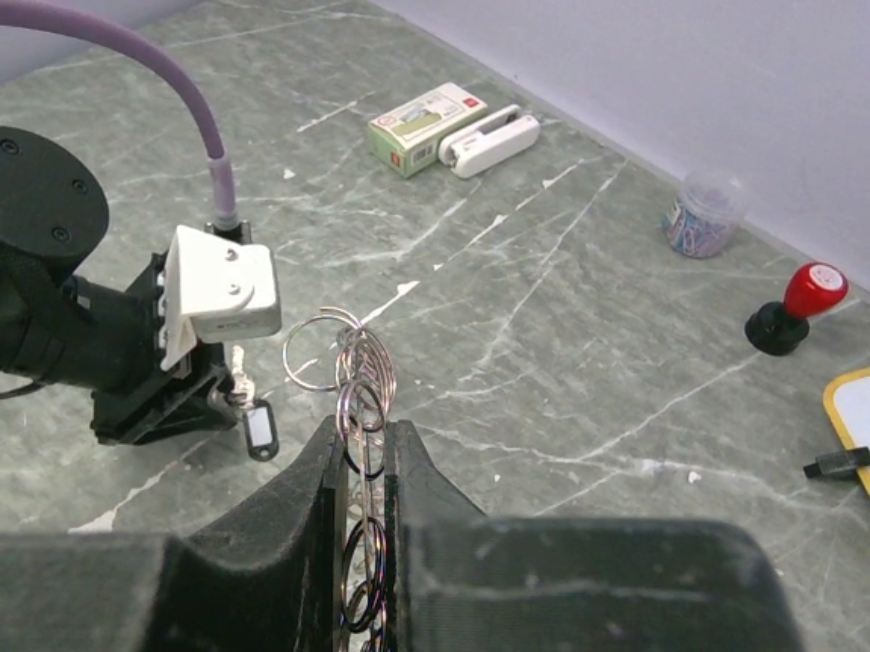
Measure longest side of the small box. -> 4.7 in.
